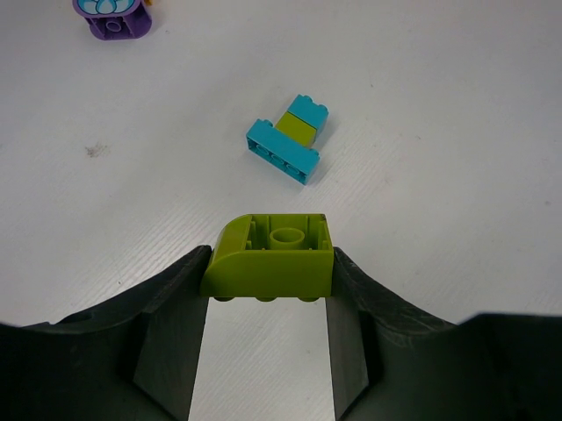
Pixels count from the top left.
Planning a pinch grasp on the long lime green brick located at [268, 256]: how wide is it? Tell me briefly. The long lime green brick located at [268, 256] is approximately 1.7 inches in width.
